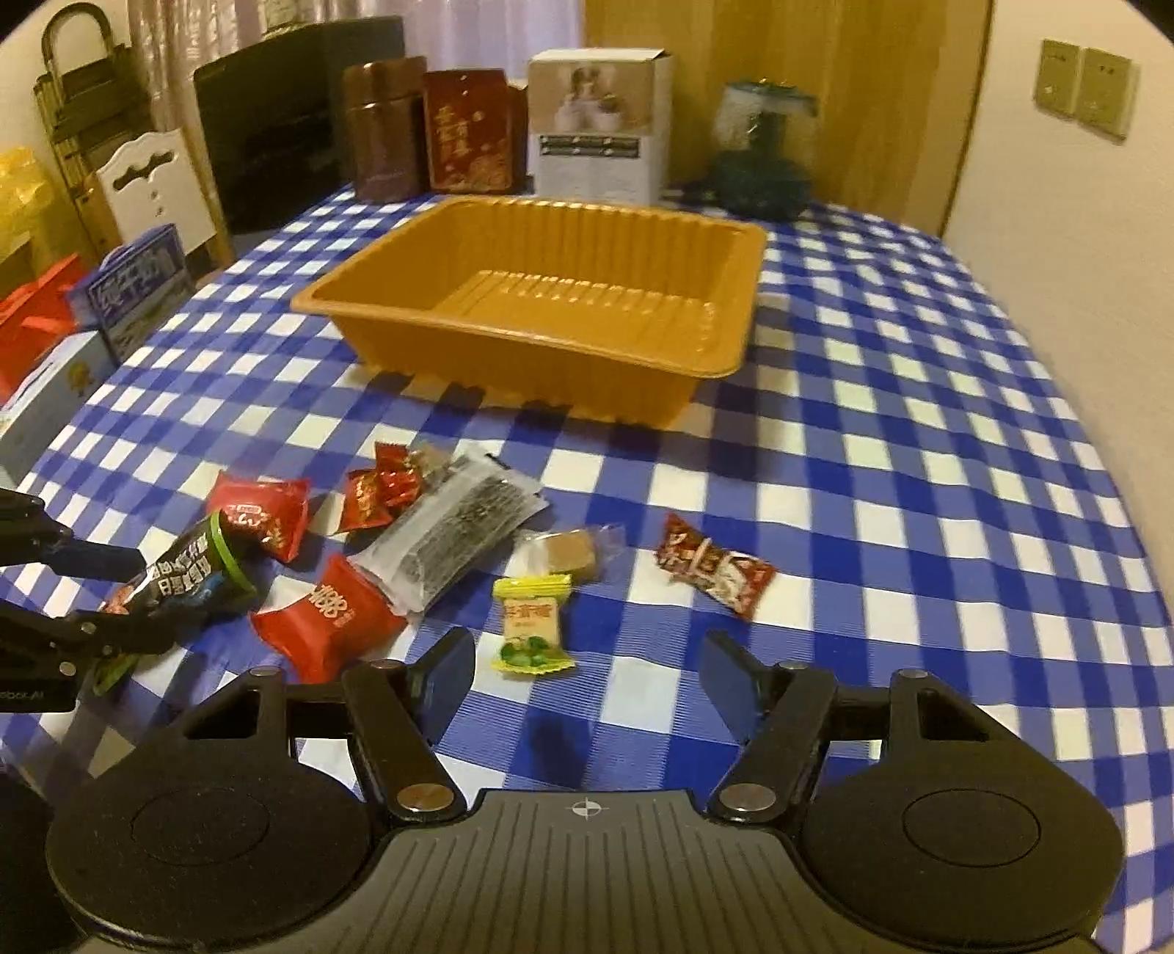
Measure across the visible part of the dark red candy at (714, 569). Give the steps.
True size: about 5.1 cm
Opposite edges: (660, 541), (763, 595)
Size in the image = sqrt((763 - 660)^2 + (595 - 541)^2) = 116 px
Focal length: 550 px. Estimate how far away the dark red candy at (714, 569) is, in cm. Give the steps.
Depth = focal length * true size / size in the image = 550 * 5.1 / 116 = 24.2 cm
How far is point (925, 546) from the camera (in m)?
0.249
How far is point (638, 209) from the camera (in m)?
0.380
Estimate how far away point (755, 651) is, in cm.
21.4
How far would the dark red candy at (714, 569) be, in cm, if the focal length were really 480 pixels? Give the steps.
Depth = focal length * true size / size in the image = 480 * 5.1 / 116 = 21.1 cm
